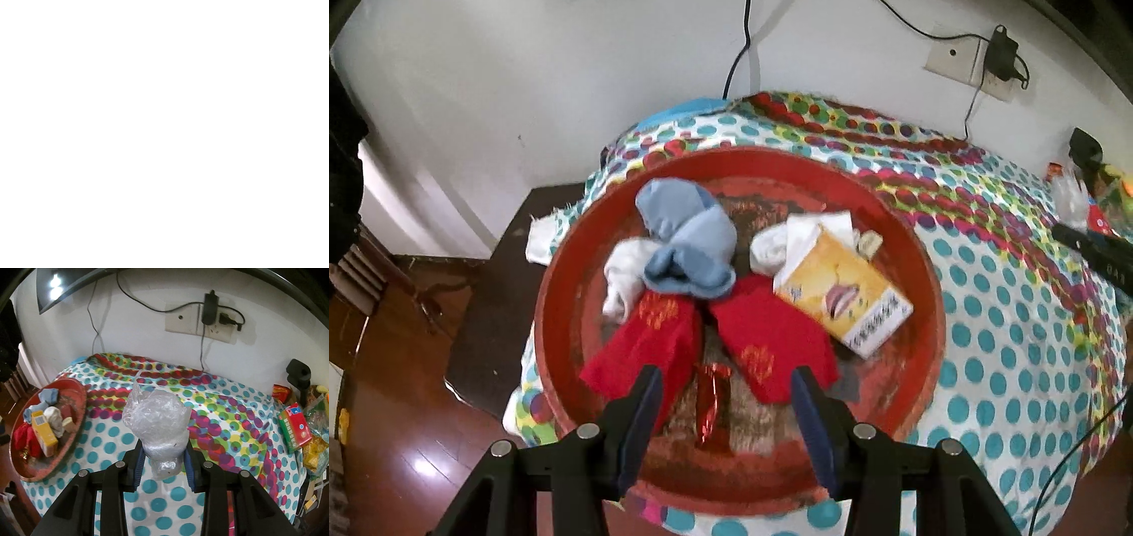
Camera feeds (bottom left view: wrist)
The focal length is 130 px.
1. So how far away from us is the polka-dot tablecloth located at (236, 432) in this picture, in centimeters? Use a full sentence.
The camera sees the polka-dot tablecloth located at (236, 432) at a depth of 22.9 centimetres.
2. So how far away from us is the spot at (189, 375) in this picture, in centimeters? Use a full sentence.
The camera sees the spot at (189, 375) at a depth of 34.6 centimetres.
3. So how far away from us is the spot at (184, 302) in this picture, in centimeters? Use a full sentence.
The camera sees the spot at (184, 302) at a depth of 22.1 centimetres.
4. So how far away from us is the spot at (162, 465) in this picture, in centimeters? Use a full sentence.
The camera sees the spot at (162, 465) at a depth of 10.2 centimetres.
5. So how far away from us is the spot at (134, 436) in this picture, in centimeters? Use a full sentence.
The camera sees the spot at (134, 436) at a depth of 23.2 centimetres.
6. So how far away from us is the spot at (251, 427) in this picture, in centimeters? Use a full sentence.
The camera sees the spot at (251, 427) at a depth of 23.6 centimetres.
7. Distance, the polka-dot tablecloth located at (236, 432) to the spot at (162, 465), in centimeters? Use a full sentence.
The direct distance between the polka-dot tablecloth located at (236, 432) and the spot at (162, 465) works out to 19.8 centimetres.
8. the spot at (200, 319) further from lens than the spot at (195, 514)
Yes or no?
yes
